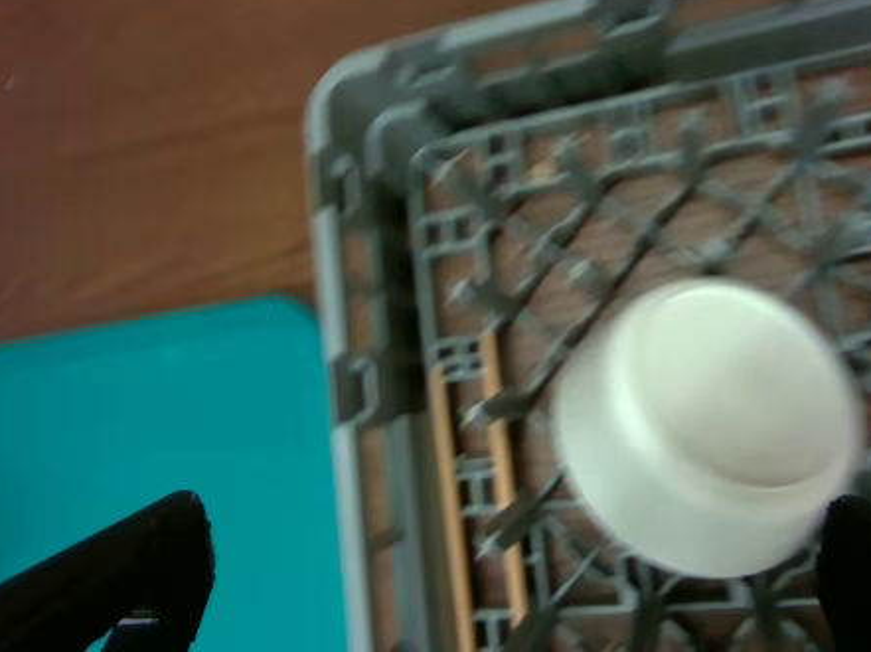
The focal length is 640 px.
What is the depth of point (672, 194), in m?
0.332
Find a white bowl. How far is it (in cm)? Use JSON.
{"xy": [706, 411], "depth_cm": 22.4}
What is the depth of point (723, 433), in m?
0.220
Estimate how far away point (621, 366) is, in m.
0.231
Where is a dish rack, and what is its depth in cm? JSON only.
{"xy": [526, 174], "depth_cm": 35.6}
